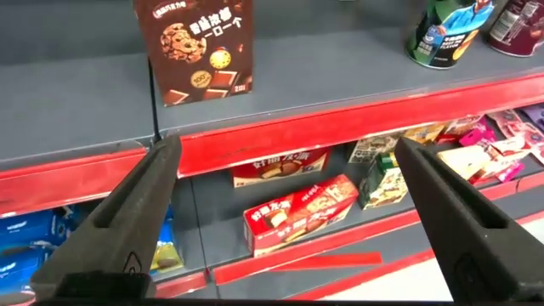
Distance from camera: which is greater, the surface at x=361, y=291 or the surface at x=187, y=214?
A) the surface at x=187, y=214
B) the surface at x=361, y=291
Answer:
B) the surface at x=361, y=291
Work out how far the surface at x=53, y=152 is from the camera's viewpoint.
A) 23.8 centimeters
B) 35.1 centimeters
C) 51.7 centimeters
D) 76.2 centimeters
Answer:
A) 23.8 centimeters
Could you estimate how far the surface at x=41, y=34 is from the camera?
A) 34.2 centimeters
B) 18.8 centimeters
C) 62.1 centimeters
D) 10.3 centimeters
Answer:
A) 34.2 centimeters
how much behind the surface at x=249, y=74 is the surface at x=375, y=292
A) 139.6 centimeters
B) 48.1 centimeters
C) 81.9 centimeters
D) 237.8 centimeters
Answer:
C) 81.9 centimeters
